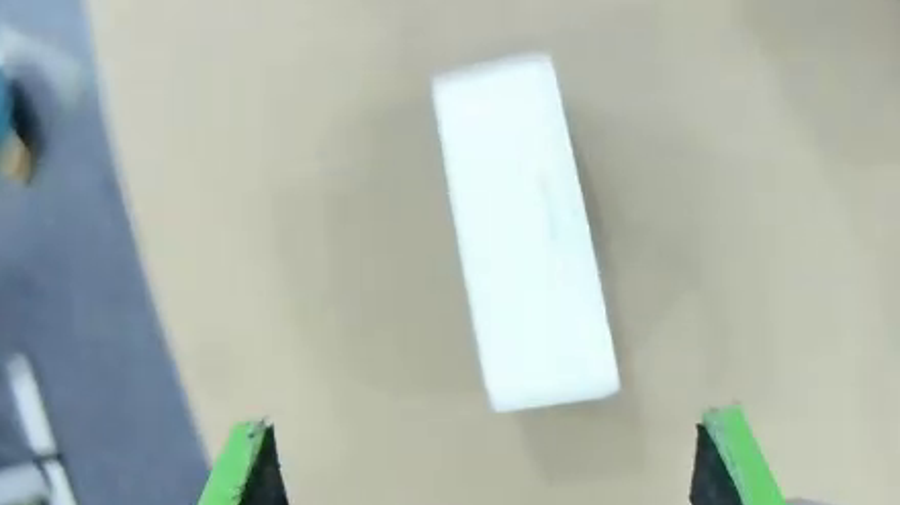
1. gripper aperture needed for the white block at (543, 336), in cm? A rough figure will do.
5
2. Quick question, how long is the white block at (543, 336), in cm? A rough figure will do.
13
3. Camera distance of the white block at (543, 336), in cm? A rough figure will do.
26
